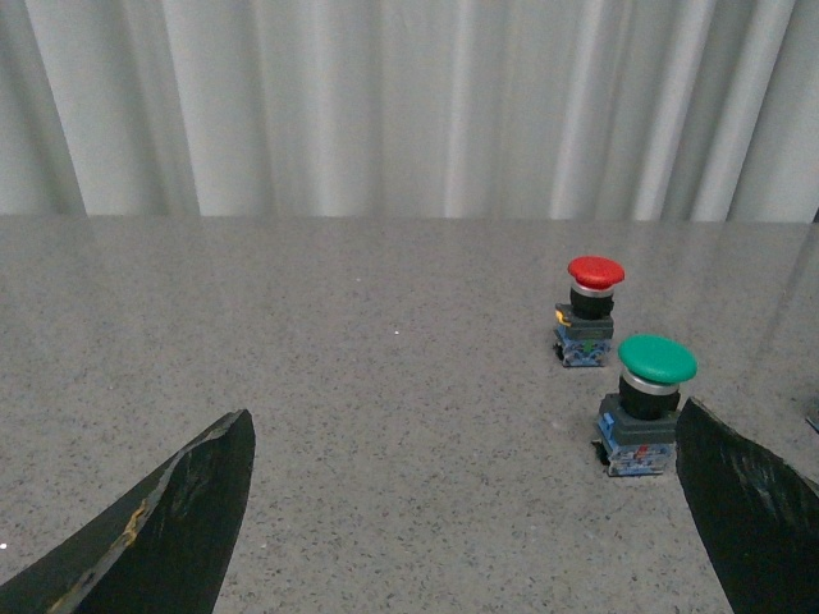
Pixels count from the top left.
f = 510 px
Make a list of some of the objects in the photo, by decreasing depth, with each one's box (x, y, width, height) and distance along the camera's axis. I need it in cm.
- white curtain: [0, 0, 819, 221]; 61.5 cm
- red push button switch: [568, 256, 56, 34]; 34.6 cm
- green push button switch: [618, 335, 79, 50]; 25.9 cm

